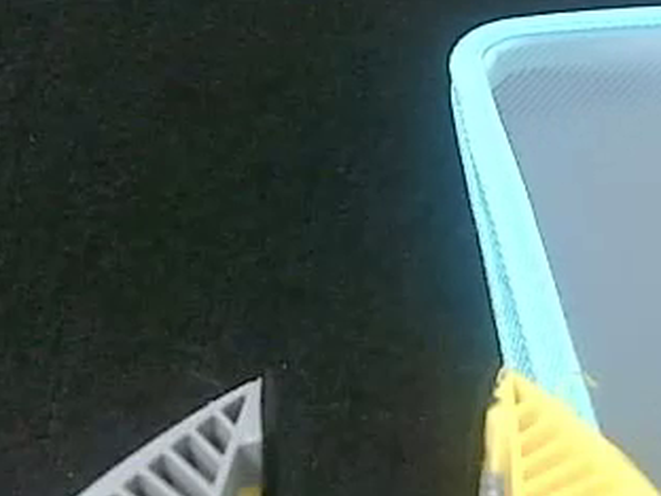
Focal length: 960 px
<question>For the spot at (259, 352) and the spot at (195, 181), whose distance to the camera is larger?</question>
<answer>spot at (195, 181)</answer>
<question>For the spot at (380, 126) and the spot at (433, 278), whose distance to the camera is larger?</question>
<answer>spot at (380, 126)</answer>
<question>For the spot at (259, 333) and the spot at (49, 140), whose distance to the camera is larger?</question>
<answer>spot at (49, 140)</answer>
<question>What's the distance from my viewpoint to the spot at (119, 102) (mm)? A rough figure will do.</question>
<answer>297</answer>
